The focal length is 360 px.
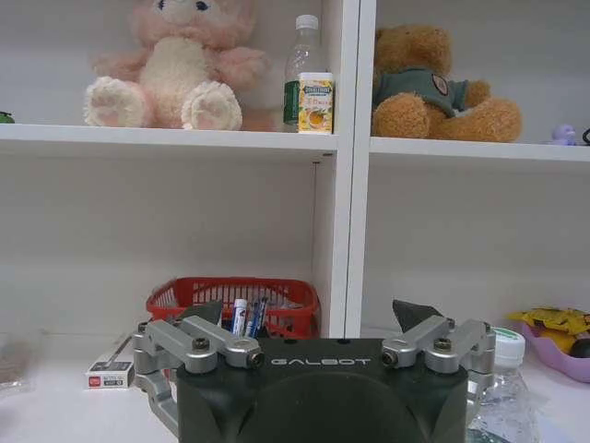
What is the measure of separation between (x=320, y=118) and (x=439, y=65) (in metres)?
0.246

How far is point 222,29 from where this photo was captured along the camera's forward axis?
0.529 meters

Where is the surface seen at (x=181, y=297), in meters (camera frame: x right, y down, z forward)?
(-0.194, 0.130, 0.638)

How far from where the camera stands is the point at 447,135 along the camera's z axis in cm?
50.6

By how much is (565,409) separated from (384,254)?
0.335m

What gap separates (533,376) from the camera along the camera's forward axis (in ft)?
1.866

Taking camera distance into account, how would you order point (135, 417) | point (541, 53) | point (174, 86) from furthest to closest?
1. point (541, 53)
2. point (174, 86)
3. point (135, 417)

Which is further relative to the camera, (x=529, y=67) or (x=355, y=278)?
(x=529, y=67)

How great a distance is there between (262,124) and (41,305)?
1.731 feet

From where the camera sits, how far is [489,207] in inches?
26.56

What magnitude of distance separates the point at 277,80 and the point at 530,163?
16.31 inches

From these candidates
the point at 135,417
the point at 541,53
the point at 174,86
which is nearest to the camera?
the point at 135,417

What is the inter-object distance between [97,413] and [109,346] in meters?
0.199

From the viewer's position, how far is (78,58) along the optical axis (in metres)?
0.623

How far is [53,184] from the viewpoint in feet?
2.108

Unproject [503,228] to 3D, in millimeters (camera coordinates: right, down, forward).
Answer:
(403, 8, 681)

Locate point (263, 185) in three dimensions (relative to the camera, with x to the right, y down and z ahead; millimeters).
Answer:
(-50, -69, 656)

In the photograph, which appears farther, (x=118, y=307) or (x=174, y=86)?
(x=118, y=307)

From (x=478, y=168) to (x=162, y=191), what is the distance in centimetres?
54.0

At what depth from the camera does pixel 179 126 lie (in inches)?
19.62

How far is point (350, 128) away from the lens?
419mm

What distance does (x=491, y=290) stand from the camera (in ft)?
2.279

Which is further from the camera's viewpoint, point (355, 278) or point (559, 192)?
point (559, 192)
